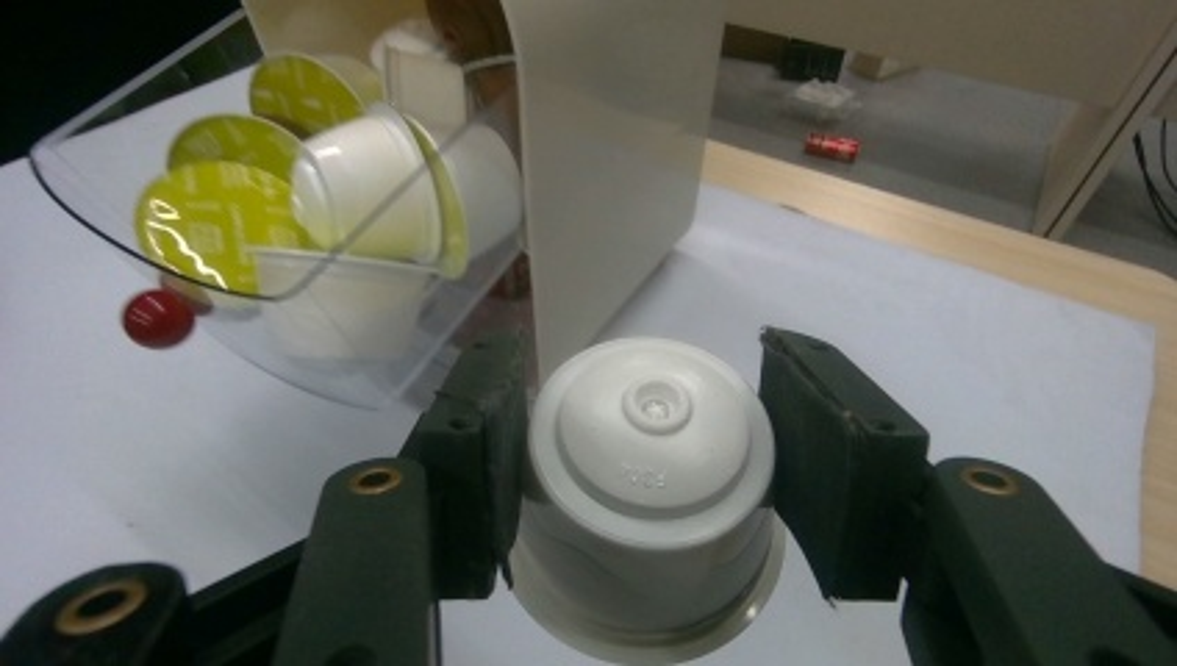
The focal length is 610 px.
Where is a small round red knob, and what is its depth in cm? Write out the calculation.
Location: (156, 312)
Opposite edges: (136, 341), (179, 298)
Span in the image = √((179 - 136)² + (341 - 298)²) = 61 px
Physical span ≈ 1.6 cm
Distance from the camera = focal length × physical span / span in the image = 610 × 1.6 / 61 = 16.0 cm
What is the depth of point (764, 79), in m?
2.13
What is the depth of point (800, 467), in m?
0.09
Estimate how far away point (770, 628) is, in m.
0.23
